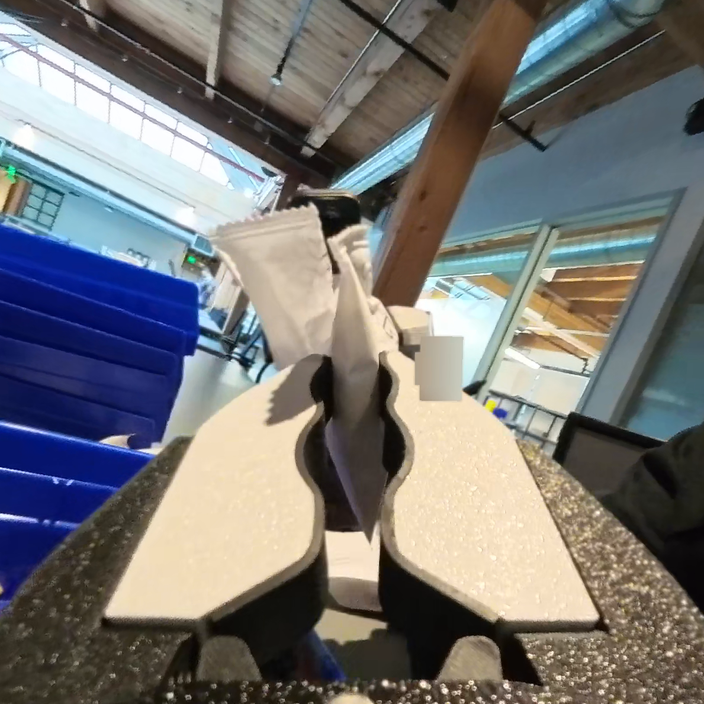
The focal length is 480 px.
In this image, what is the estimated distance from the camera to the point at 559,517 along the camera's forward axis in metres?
0.074

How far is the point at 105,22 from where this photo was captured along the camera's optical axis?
498.4cm

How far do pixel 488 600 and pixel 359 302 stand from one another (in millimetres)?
69

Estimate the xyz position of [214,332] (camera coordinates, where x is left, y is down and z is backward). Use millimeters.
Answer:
(1422, -164, -5023)

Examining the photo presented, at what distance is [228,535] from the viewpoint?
7.1cm

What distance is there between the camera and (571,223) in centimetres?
312.7

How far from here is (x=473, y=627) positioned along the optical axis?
0.060 metres

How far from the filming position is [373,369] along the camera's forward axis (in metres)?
0.117

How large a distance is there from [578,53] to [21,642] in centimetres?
274.5

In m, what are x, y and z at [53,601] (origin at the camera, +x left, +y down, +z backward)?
(0.040, 0.034, -0.061)

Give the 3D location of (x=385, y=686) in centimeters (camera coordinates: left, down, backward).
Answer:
(-0.4, 3.7, -4.9)

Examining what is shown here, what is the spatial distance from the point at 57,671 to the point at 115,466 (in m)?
0.267

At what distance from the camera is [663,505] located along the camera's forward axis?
38.6 centimetres

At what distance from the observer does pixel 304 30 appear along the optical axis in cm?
441.3

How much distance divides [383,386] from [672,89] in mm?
3468

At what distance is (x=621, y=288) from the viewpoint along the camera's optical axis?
131.41 inches
